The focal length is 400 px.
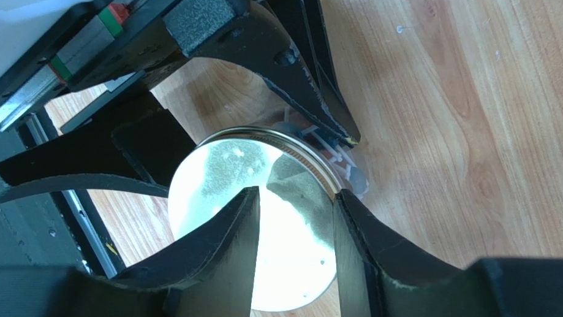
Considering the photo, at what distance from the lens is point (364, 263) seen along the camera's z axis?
0.080 meters

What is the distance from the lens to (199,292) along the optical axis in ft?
0.215

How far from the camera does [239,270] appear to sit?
0.107 meters

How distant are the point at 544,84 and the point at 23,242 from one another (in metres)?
0.397

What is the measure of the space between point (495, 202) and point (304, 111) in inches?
4.25

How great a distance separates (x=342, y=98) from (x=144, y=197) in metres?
0.164

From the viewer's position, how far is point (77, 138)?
17.2 centimetres

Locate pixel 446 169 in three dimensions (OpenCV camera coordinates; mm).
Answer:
(83, 6, 195)

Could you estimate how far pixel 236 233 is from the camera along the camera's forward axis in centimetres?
10.3

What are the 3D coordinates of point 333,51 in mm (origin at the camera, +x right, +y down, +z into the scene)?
(27, -54, 200)

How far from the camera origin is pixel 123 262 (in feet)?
1.114

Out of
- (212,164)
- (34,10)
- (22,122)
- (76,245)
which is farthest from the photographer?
(76,245)

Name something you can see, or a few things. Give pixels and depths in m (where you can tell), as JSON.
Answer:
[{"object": "jar", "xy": [350, 170]}, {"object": "wooden desk", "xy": [506, 71], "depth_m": 0.172}]

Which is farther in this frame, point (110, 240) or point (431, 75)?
point (110, 240)

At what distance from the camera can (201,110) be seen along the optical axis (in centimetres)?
24.2

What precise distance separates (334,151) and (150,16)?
0.343 ft

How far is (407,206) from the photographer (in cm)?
20.9

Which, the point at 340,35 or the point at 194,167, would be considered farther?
the point at 340,35
